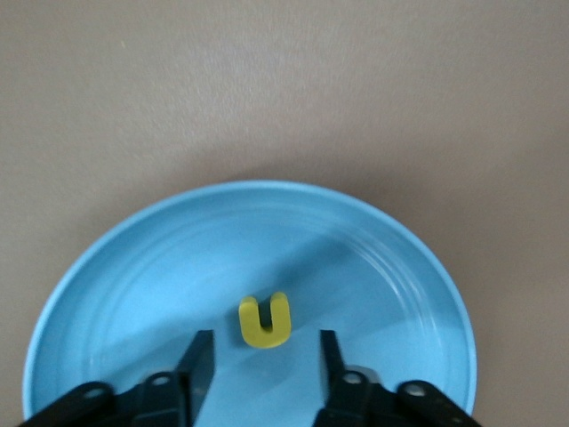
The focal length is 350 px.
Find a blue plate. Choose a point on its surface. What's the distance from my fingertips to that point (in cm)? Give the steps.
Where the fingertips would meet: pixel (265, 347), depth ≈ 16.4 cm
Blue plate: pixel (171, 273), depth ≈ 15.9 cm
Forward = object depth - fingertip depth = 15.9 - 16.4 = -0.5 cm
Right of the fingertips ≈ -4.3 cm
Down from the fingertips ≈ -3.6 cm
Straight-line distance = √(forward² + right² + down²) = √((-0.5)² + (-4.3)² + (-3.6)²) = 5.6 cm
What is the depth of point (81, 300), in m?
0.15
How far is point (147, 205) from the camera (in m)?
0.16
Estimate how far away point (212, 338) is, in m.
0.15
